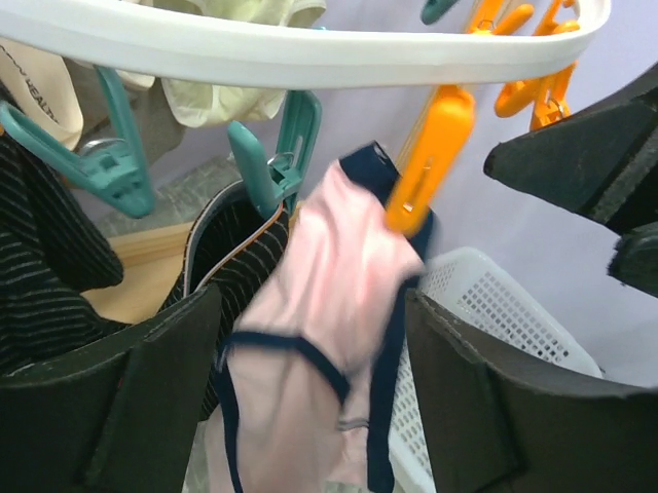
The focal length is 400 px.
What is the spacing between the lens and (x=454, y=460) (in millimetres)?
92

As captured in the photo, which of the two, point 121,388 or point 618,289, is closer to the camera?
point 121,388

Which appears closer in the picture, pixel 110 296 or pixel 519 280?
pixel 110 296

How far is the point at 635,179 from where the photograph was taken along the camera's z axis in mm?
183

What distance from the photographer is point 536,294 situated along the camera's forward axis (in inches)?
26.70

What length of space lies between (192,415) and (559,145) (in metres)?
0.18

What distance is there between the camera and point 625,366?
0.67 m

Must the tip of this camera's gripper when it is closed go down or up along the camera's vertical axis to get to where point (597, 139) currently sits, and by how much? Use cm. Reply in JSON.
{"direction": "up", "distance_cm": 6.5}

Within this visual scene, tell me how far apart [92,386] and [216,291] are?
2.98 inches

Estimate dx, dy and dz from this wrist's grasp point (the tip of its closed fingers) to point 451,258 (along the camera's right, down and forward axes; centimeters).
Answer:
(19.8, -0.4, 47.2)

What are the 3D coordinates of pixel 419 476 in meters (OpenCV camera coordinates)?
(0.086, 0.211, 0.371)

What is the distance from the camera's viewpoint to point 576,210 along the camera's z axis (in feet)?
0.62

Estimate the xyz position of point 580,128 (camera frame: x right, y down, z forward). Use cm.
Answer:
(10.7, -5.1, 16.9)

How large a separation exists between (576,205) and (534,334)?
48.1cm

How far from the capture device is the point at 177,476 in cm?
11.0

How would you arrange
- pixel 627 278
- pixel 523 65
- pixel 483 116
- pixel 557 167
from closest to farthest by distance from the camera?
pixel 627 278
pixel 523 65
pixel 557 167
pixel 483 116

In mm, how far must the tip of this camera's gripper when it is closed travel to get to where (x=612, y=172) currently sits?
148

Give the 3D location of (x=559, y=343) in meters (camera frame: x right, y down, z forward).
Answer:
(0.336, 0.137, 0.577)

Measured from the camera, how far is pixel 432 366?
0.11 m

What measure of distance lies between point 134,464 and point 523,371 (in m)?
0.08

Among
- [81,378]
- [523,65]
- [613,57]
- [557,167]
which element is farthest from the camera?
[613,57]

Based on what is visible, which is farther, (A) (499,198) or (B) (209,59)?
(A) (499,198)

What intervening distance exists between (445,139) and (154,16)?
3.80 inches

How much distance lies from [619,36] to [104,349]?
1.959ft

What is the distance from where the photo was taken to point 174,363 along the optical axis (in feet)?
0.35

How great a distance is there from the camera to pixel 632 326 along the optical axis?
24.61 inches

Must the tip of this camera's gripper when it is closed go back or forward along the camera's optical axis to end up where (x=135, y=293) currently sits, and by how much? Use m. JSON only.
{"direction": "forward", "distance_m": 0.367}
